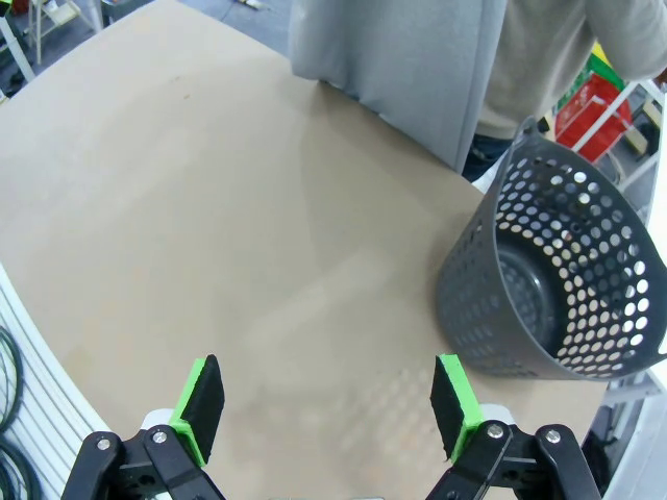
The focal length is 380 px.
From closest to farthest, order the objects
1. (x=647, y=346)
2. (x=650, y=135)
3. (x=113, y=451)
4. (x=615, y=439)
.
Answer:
1. (x=113, y=451)
2. (x=647, y=346)
3. (x=615, y=439)
4. (x=650, y=135)

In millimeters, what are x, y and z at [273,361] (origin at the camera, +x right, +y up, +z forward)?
(-69, -116, 421)

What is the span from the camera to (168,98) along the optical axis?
54.9cm

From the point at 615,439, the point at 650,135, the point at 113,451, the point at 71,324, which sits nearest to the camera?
the point at 113,451

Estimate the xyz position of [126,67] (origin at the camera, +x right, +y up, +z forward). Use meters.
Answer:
(-0.390, 0.365, 0.572)

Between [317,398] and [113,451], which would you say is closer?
[113,451]

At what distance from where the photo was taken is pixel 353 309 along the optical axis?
0.455m

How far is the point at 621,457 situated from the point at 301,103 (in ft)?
6.524

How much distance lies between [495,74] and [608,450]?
5.756ft

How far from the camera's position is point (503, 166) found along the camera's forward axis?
300 mm

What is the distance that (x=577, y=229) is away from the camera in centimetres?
40.8

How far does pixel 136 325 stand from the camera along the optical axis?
41.4cm

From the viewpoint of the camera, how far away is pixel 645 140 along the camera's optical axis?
1997 millimetres

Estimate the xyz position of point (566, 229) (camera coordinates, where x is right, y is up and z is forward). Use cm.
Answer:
(29.8, 4.0, 42.1)

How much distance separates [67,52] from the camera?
5.628ft

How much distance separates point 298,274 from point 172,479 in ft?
1.286

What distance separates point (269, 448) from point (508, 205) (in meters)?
0.404

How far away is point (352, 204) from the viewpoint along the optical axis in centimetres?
50.9

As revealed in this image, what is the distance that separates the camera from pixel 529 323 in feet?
1.531

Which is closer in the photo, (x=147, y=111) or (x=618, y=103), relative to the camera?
(x=147, y=111)

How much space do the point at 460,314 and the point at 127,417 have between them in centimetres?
39.4

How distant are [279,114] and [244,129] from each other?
0.204ft

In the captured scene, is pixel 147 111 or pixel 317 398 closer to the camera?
pixel 317 398
